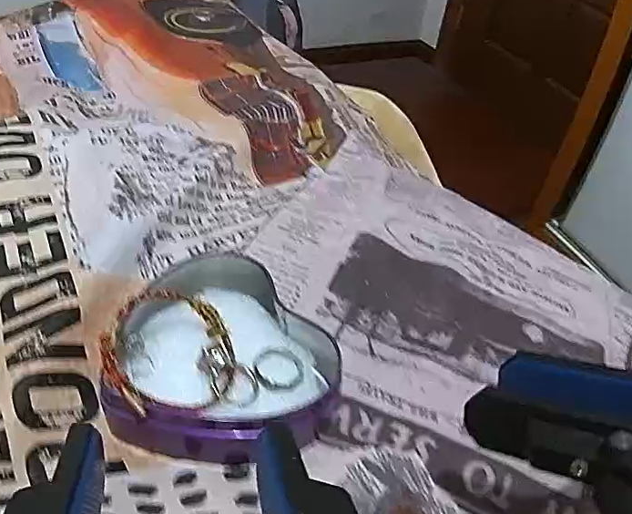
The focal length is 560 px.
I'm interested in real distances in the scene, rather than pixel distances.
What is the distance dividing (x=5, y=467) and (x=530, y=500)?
8.96 inches

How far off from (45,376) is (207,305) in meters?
0.081

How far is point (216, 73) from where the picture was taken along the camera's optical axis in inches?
23.81

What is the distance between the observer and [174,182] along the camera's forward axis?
1.135ft

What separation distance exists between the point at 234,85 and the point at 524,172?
1.423 m

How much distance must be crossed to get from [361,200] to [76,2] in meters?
0.578

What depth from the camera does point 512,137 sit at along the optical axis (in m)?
1.924

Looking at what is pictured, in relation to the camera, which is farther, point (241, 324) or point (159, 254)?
point (159, 254)

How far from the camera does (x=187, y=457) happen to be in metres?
0.221

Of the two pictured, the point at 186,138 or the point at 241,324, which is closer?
the point at 241,324

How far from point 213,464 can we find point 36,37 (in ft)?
2.095

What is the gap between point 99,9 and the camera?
2.156 ft

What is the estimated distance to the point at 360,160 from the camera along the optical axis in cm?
44.1

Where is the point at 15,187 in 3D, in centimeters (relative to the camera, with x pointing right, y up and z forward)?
(-18.1, 4.6, 30.6)

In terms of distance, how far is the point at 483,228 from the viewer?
15.05 inches

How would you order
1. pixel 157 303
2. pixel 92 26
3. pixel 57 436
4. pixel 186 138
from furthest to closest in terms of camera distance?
1. pixel 92 26
2. pixel 186 138
3. pixel 157 303
4. pixel 57 436

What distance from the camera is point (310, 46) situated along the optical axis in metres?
1.910

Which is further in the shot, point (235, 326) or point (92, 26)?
point (92, 26)

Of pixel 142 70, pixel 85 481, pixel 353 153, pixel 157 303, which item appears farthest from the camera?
pixel 142 70

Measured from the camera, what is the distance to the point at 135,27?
632 millimetres

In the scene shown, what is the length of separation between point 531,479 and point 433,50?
2.237m

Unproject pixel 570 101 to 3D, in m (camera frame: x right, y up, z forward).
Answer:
(0.905, 0.535, 1.753)

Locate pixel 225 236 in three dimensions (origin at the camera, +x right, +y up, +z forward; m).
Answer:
(-0.054, 0.012, 0.331)
